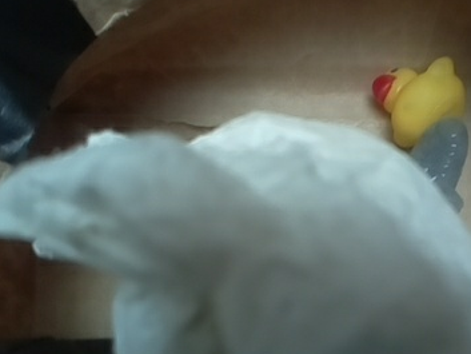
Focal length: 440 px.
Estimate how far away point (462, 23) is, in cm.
16.2
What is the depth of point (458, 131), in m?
0.152
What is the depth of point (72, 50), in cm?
9.7
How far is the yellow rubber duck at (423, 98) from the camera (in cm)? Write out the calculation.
True size ≈ 2.8 cm
Edges: (392, 113), (461, 81)
Size in pixels = sqrt((461 - 392)^2 + (113 - 81)^2) = 76 px
Depth = focal length * true size / size in pixels = 440 * 2.8 / 76 = 16.2 cm
